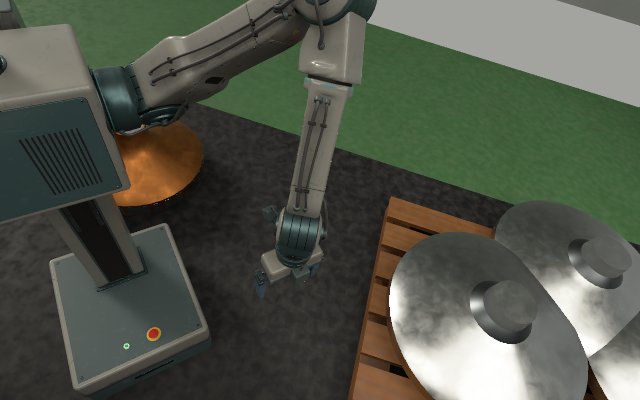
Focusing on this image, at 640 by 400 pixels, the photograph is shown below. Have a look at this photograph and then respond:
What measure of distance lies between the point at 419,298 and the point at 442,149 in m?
1.375

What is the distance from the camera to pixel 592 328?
156.7 cm

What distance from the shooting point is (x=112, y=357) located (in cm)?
125.4

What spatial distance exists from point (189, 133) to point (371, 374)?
149.6 cm

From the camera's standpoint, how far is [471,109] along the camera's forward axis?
114.76 inches

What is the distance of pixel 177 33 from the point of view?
2.847 meters

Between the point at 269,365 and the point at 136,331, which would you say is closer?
the point at 136,331

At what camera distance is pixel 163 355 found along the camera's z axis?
133.1cm

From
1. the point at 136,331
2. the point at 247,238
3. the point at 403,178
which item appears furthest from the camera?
the point at 403,178

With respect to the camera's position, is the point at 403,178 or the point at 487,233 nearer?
the point at 487,233

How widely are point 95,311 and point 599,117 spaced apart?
3833 millimetres

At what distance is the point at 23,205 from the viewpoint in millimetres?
686

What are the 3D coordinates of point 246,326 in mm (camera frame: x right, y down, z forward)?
(-324, 558, 1642)

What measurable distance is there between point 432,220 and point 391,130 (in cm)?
85.9

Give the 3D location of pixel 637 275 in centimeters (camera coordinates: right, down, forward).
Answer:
(150.7, 35.8, 176.5)

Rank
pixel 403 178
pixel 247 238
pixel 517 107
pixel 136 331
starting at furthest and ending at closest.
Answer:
1. pixel 517 107
2. pixel 403 178
3. pixel 247 238
4. pixel 136 331

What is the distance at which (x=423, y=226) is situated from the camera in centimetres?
195.9

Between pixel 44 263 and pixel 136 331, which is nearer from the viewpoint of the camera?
pixel 136 331

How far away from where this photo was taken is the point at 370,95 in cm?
280.0

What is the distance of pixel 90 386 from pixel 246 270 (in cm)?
75.3

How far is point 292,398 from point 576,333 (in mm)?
1205

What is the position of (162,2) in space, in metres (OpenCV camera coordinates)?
(-1.298, -1.628, 3.065)

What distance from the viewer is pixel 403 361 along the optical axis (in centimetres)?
142.9
